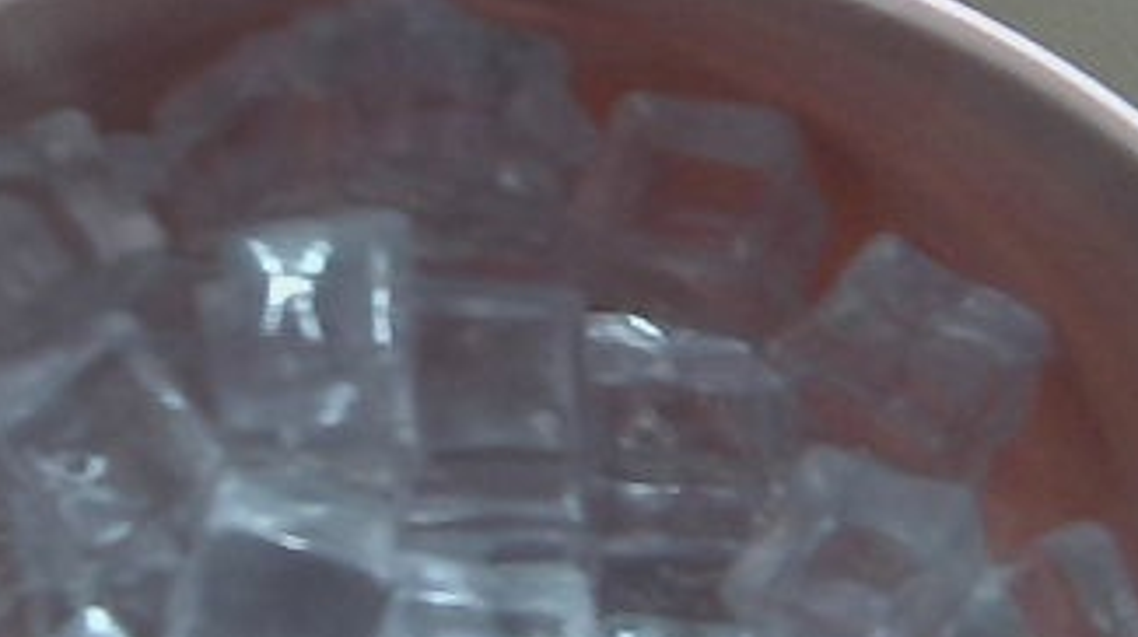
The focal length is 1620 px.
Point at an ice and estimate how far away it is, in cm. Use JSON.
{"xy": [919, 362], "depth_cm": 18.6}
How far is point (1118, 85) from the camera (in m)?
0.23
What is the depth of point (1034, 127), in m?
0.14
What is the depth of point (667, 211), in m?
0.19
